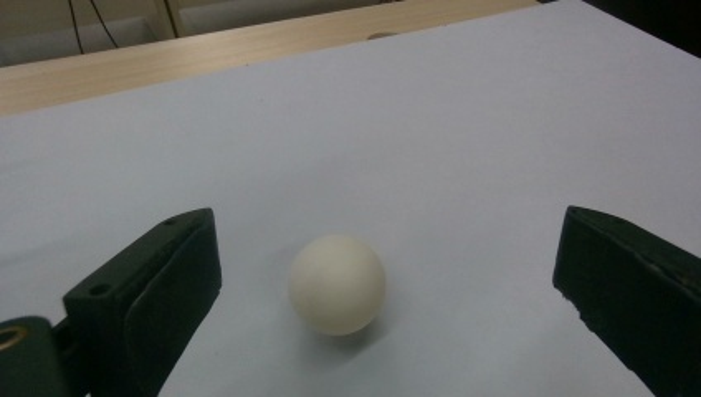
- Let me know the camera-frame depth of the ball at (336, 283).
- 133 mm
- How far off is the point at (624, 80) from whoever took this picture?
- 306 mm
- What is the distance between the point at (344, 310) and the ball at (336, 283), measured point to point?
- 11 mm
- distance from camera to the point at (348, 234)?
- 187 mm
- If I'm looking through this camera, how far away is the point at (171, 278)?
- 66 mm
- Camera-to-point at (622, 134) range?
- 258 mm
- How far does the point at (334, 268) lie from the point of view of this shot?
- 134 mm
